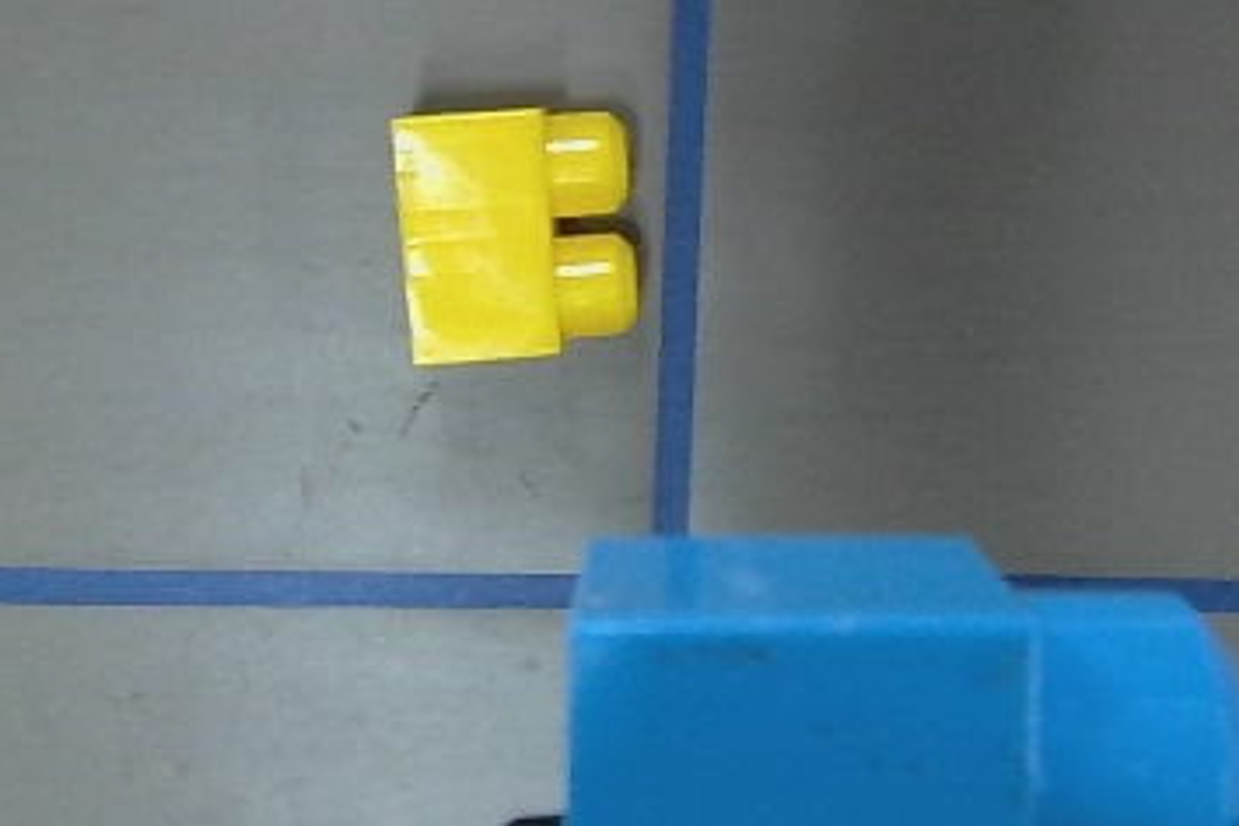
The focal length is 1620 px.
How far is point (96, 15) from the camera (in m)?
0.42
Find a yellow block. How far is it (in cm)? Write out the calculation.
Location: (502, 285)
Edges: (507, 110), (525, 354)
Span in pixels = √((525 - 507)² + (354 - 110)²) = 245 px
True span ≈ 6.4 cm
Distance = focal length · true span / span in pixels = 1620 · 6.4 / 245 = 42.3 cm
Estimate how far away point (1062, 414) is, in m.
0.46
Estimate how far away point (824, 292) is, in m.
0.45
